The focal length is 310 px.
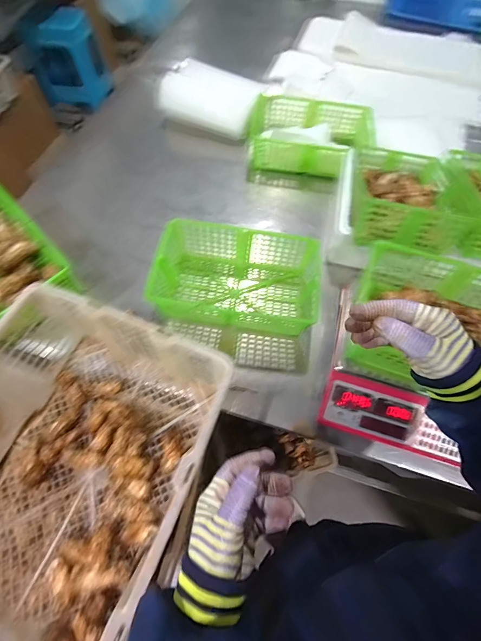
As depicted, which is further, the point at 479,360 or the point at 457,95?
the point at 457,95

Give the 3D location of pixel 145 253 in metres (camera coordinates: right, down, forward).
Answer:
(-0.243, -0.171, 0.788)

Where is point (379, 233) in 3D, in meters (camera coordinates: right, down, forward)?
(0.277, -0.173, 0.613)

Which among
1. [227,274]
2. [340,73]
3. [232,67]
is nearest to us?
[227,274]

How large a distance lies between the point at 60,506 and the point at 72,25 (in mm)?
2317

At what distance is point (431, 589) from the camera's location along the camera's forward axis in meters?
0.201

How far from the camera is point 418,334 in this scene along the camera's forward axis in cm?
30.9

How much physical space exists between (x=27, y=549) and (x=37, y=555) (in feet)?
0.071

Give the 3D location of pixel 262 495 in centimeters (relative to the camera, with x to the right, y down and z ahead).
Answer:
(2.4, 18.7, 33.0)

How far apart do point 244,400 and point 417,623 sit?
1.507ft

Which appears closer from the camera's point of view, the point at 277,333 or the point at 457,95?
the point at 277,333

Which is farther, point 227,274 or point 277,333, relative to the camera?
point 227,274

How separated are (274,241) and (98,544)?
649 mm

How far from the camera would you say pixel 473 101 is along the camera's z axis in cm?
96.6

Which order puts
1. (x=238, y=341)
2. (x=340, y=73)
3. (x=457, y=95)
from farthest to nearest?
1. (x=340, y=73)
2. (x=457, y=95)
3. (x=238, y=341)

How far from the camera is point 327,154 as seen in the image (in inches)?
32.45

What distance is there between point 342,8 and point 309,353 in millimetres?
1636

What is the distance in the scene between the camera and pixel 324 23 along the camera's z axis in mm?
1133

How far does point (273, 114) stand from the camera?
0.934 metres

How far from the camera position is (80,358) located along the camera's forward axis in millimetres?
603

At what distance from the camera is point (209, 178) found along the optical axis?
89.0 centimetres

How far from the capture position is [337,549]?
1.513ft

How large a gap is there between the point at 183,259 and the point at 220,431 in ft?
1.862
